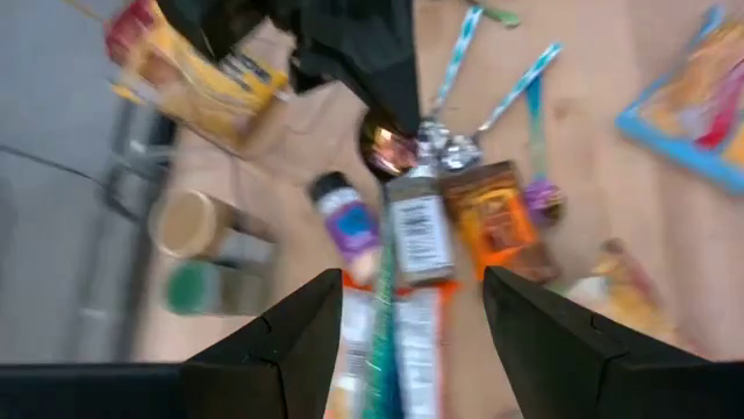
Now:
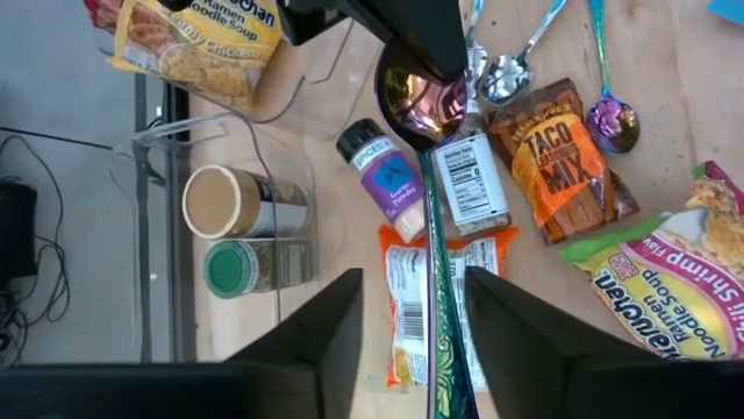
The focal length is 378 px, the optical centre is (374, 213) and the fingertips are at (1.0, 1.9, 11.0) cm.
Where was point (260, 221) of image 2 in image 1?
[228, 248]
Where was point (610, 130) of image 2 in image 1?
[542, 206]
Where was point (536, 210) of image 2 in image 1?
[477, 265]
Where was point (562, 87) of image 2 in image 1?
[505, 167]
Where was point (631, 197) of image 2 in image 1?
[556, 264]
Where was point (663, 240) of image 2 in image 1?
[576, 300]
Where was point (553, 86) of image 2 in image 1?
[498, 165]
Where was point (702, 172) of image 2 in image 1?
[608, 248]
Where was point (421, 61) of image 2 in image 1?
[390, 121]
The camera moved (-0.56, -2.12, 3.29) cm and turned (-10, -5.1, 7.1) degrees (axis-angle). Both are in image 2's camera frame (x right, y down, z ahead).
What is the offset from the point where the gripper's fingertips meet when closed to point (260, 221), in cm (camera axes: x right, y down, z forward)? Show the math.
In image 1: (228, 248)
Lens distortion: small
Without the rotation = (228, 248) rotated by (10, 5.1, -7.1) degrees = (267, 197)
Parallax in y = 197 − 221 = -24 px
Pixels from centre = 197 − 213 = -16 px
Depth = (focal length × move down − pixels from centre × move ahead) / parallax = (378 × (-2.12) − (-16) × 3.29) / (-24) = (-801.36 − (-52.64)) / (-24) = -748.72 / (-24) = 31.2 cm
Right of the camera = (x − centre x) × depth / focal length = (260 − 374) × 31.2 / 378 = -9.4 cm
Down from the camera = (y − centre y) × depth / focal length = (221 − 213) × 31.2 / 378 = 0.7 cm
From the fingertips = (right, down, depth) − fingertips = (-9.4, 0.7, 31.2) − (1.0, 1.9, 11.0) = (-10.4, -1.2, 20.2) cm
If I closed now, would that point be between the fingertips? no
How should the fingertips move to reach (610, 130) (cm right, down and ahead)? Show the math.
In image 1: (542, 206)
Lens distortion: small, but the parallax is too slight for a reliable depth
Estimated depth ≈ 28.3 cm
Right of the camera ≈ 17.9 cm
Down from the camera ≈ -6.3 cm
From the fingertips = (right, down, depth) − fingertips = (17.9, -6.3, 28.3) − (1.0, 1.9, 11.0) = (16.9, -8.2, 17.3) cm
If I closed now, would that point be between the fingertips? no
